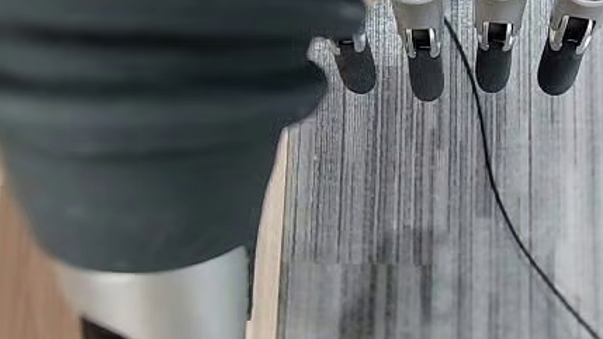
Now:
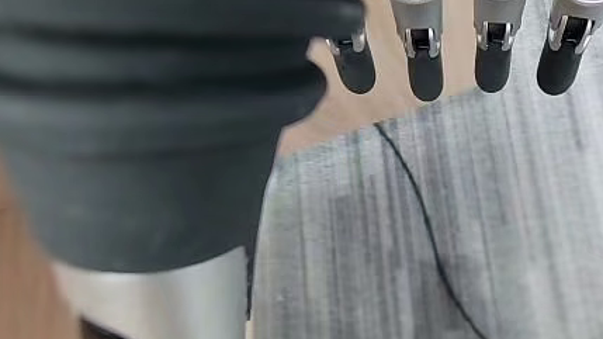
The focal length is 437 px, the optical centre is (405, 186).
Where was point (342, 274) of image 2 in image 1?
[379, 146]
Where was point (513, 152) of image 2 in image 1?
hidden
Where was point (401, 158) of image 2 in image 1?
[456, 39]
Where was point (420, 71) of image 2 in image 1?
on the gripper
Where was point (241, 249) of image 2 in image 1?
on the gripper
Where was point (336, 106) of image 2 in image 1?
out of view
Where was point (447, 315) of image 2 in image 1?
[479, 200]
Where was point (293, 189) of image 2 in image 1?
hidden
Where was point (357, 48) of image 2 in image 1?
on the gripper
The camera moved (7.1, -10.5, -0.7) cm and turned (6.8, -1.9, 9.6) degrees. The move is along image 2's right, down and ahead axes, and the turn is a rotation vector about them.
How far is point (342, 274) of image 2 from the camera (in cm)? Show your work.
In image 1: (379, 146)
Lens distortion: small
With the camera's turn undone = (379, 146) rotated by (-6.8, 1.9, -9.6) degrees = (392, 201)
Disparity in y = 201 − 274 = -73 px
Pixels from centre = 201 − 186 = 15 px
Depth = (focal length × move down − pixels from centre × move ahead) / disparity = (437 × (-10.5) − 15 × (-0.7)) / (-73) = (-4588.5 − (-10.5)) / (-73) = -4578 / (-73) = 62.7 cm
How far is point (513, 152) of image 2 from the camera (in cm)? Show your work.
In image 1: hidden, so can't triangulate
Depth by eye ≈ 63.2 cm
